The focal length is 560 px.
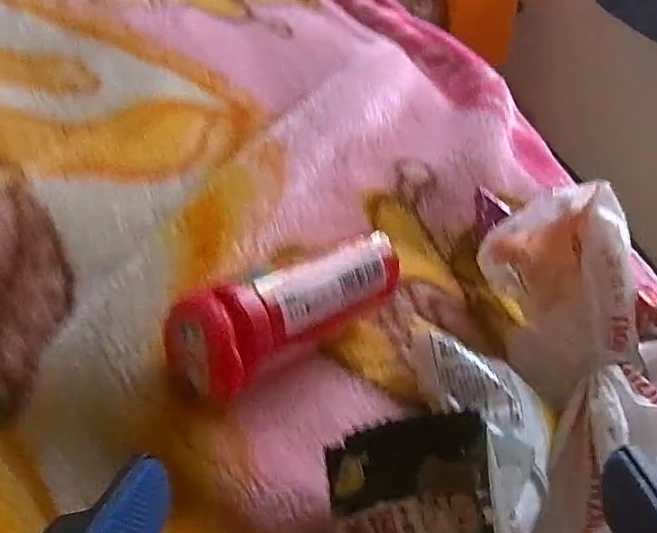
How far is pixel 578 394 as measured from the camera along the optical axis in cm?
18.9

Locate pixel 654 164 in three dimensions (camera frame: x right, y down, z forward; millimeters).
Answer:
(890, -301, 1335)

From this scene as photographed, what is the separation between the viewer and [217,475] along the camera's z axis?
145 mm

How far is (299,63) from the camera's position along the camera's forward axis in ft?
1.121

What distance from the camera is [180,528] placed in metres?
0.135

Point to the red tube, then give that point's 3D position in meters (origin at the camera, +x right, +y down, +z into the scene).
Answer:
(279, 316), at (-0.014, 0.014, 0.155)

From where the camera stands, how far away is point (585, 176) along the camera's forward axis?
59.08 inches

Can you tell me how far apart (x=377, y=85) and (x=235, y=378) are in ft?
0.777

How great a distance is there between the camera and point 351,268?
0.186 metres

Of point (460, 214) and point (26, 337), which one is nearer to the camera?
point (26, 337)

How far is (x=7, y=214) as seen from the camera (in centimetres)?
16.2

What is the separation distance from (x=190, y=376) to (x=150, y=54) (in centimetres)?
20.5

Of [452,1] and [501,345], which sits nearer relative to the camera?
[501,345]

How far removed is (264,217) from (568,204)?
0.413ft

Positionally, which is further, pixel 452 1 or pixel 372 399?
pixel 452 1

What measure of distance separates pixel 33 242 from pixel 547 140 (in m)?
1.619

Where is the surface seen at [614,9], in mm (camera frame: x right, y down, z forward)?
(761, -728, 1272)

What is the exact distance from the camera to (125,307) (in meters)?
0.160
